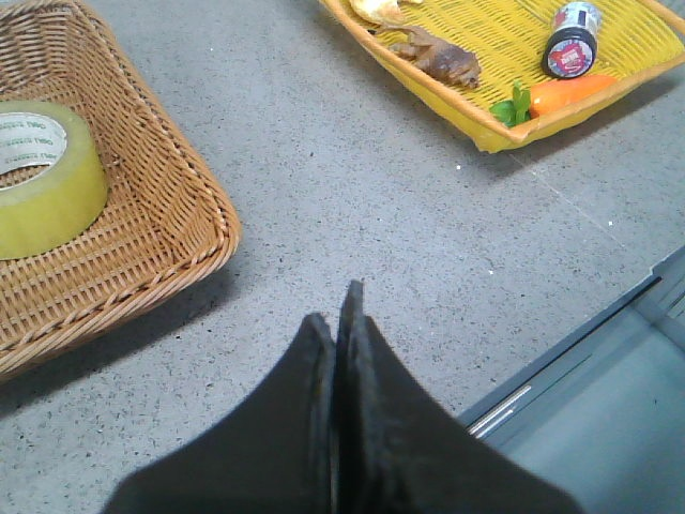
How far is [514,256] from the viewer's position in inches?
15.72

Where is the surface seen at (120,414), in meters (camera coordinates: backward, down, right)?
(-0.309, 0.106, -0.130)

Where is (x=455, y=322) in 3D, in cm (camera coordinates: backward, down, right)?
(-36.1, 6.1, 7.7)

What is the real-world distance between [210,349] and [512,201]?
0.265 metres

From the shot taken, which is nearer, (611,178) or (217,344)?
(217,344)

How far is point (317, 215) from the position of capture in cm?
41.5

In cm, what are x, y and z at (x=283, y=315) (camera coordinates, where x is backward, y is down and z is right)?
(-35.7, 5.6, -4.1)

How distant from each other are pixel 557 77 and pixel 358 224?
0.282 metres

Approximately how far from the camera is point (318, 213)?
0.417m

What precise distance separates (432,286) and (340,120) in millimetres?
193

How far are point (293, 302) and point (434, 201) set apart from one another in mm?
148

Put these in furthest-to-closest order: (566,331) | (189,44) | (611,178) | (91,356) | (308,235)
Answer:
(189,44) > (611,178) > (308,235) > (566,331) > (91,356)

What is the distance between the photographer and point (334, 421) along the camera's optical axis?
9.6cm

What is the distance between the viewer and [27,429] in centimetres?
30.1

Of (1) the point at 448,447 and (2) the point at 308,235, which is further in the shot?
(2) the point at 308,235

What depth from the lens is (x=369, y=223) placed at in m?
0.413

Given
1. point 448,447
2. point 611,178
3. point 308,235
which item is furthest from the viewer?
point 611,178

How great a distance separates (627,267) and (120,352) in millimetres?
365

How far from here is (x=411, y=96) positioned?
1.695 ft

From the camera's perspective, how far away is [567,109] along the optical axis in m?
0.408

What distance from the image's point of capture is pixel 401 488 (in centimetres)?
6.0

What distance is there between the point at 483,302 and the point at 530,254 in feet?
0.203

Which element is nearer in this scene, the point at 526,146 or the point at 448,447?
the point at 448,447
